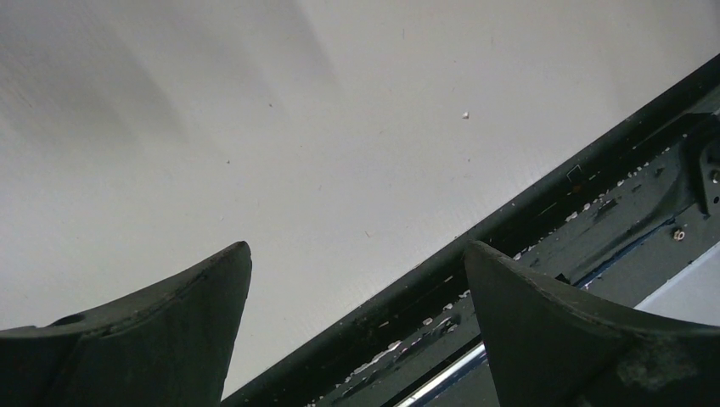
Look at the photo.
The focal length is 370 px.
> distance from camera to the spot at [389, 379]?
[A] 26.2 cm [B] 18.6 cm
[A] 26.2 cm
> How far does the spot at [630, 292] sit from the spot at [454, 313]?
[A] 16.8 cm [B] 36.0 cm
[A] 16.8 cm
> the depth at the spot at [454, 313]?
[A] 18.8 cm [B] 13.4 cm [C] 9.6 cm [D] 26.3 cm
[D] 26.3 cm
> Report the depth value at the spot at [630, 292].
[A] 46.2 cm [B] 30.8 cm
[B] 30.8 cm
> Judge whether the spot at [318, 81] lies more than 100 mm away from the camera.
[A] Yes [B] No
[A] Yes
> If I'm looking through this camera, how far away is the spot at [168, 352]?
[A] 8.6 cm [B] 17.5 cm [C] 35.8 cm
[A] 8.6 cm
